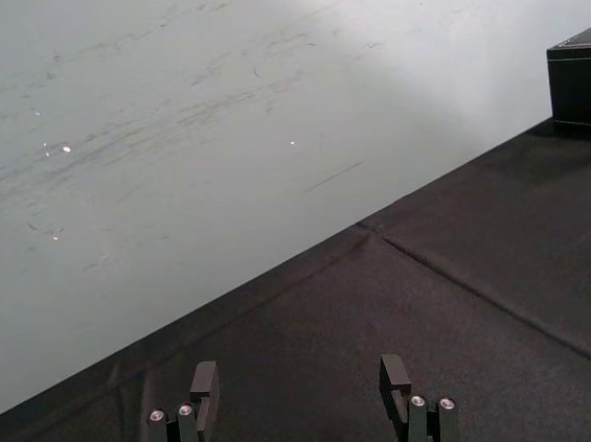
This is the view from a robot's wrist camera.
point <182, 296> camera depth: 65.4 centimetres
lens-to-black stitched rectangular tissue box at pixel <585, 75> distance: 48.8 centimetres
depth reading for point <46, 202>: 57.7 centimetres
estimated depth of point <115, 67>: 55.3 centimetres
point <529, 155> camera depth: 53.8 centimetres
point <526, 250> distance from lens: 38.2 centimetres
viewer distance to point <277, 311>: 46.5 centimetres
